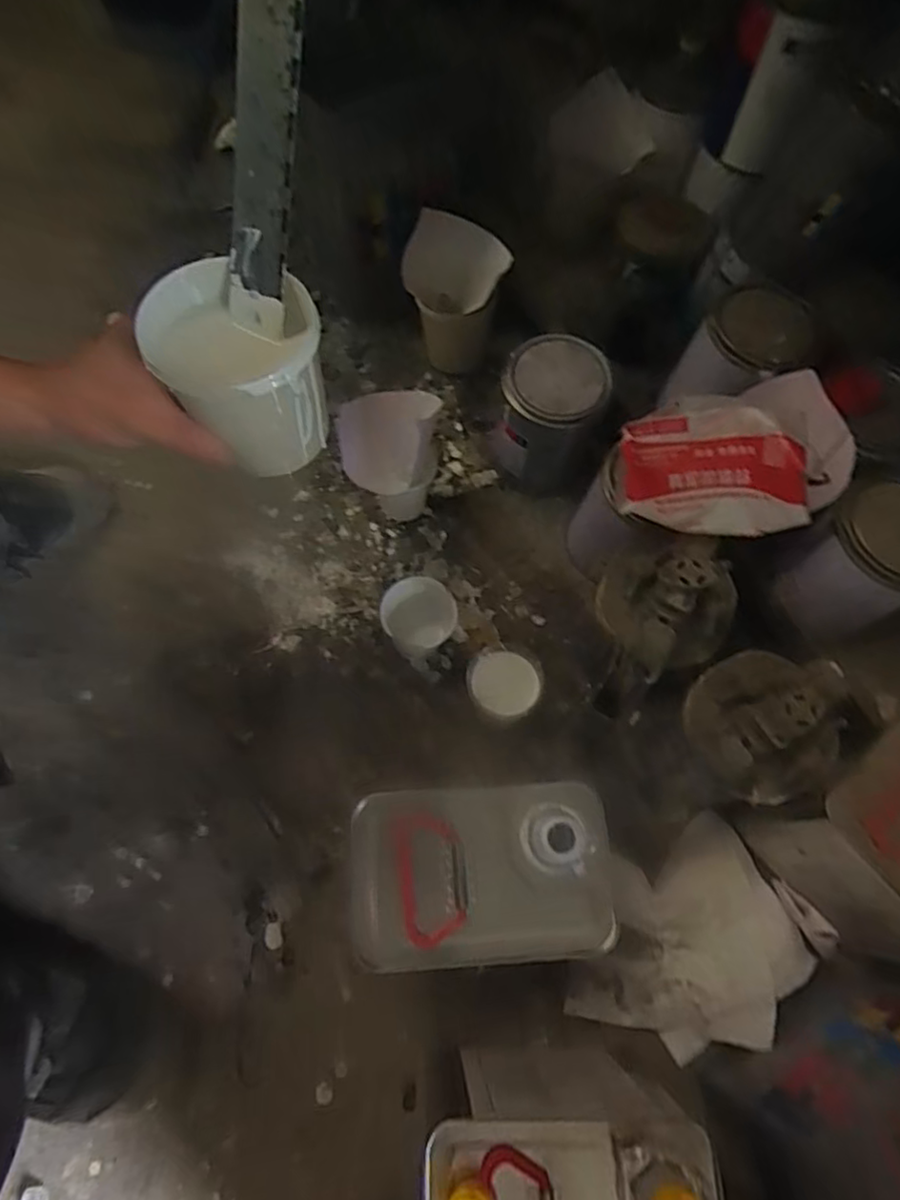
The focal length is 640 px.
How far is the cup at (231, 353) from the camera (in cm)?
36.2
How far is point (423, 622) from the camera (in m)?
0.60
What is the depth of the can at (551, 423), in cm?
67.3
